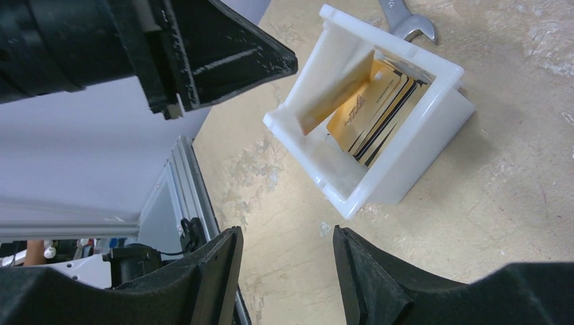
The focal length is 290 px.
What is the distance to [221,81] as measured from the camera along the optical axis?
0.189m

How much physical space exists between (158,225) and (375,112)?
573 mm

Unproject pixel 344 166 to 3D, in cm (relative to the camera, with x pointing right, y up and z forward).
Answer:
(4.8, 0.0, 27.3)

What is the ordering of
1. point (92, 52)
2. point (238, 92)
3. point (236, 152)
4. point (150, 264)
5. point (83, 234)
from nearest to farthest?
point (92, 52) < point (238, 92) < point (150, 264) < point (236, 152) < point (83, 234)

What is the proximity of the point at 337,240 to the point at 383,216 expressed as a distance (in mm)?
160

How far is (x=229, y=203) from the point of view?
0.469 m

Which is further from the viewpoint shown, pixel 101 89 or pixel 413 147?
pixel 101 89

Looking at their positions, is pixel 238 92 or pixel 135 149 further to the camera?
pixel 135 149

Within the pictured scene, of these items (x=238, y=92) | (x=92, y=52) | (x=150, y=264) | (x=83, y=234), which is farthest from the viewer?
(x=83, y=234)

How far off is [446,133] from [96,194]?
73.3 cm

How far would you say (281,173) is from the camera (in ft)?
1.261

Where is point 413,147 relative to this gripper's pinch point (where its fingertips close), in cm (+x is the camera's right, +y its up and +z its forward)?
(9.0, 4.0, 6.5)

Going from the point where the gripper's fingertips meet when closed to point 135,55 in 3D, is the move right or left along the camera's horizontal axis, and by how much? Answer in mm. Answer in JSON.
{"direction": "left", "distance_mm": 75}

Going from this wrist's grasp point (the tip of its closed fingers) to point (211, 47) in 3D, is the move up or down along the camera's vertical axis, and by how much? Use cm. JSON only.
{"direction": "up", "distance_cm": 9.8}

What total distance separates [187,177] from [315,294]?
14.62 inches

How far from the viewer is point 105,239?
2.460 ft

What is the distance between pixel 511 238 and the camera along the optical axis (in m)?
0.201

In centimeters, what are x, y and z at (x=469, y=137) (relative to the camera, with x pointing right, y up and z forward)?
(13.8, 2.3, 22.8)

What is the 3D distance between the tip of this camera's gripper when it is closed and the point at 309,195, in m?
0.197

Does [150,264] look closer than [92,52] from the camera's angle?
No

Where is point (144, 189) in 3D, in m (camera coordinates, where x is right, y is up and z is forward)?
(-0.364, -0.055, 0.720)

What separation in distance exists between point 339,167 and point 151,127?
47.3 centimetres

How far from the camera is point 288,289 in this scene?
13.76 inches

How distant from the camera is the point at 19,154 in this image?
1.745ft

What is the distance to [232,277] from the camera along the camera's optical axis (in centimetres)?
10.8

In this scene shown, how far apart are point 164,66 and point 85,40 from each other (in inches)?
1.40

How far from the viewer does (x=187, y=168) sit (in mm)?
585
